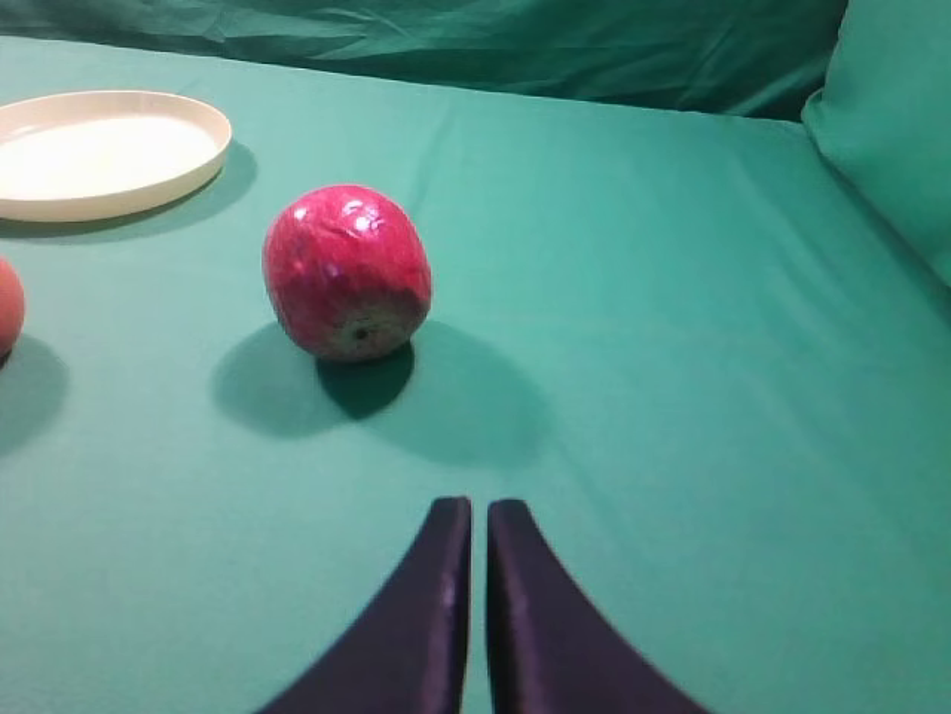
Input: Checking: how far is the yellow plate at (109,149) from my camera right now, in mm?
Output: Approx. 537 millimetres.
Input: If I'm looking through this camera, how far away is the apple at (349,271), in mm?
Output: Approx. 304 millimetres.
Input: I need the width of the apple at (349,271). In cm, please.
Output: Approx. 7.1 centimetres.
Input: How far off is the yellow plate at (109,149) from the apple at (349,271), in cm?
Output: Approx. 33.5 centimetres.
